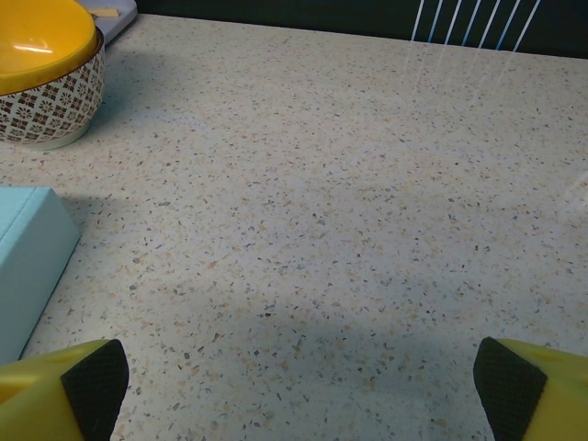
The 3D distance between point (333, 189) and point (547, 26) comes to 32.1 cm.
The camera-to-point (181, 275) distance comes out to 19.9 cm.
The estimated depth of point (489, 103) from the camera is 31.8 cm.
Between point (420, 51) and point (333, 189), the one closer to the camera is point (333, 189).
